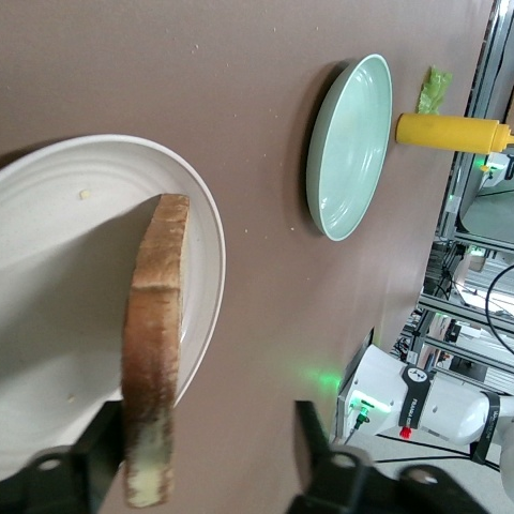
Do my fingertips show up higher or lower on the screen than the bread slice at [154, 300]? lower
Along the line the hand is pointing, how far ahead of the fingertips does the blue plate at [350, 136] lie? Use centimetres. 34.8 centimeters
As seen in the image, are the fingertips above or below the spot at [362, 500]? above
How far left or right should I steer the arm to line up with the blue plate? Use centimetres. right by 14.7 centimeters
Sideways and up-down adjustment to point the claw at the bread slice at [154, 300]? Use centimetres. left by 1.9 centimeters, up by 4.9 centimeters
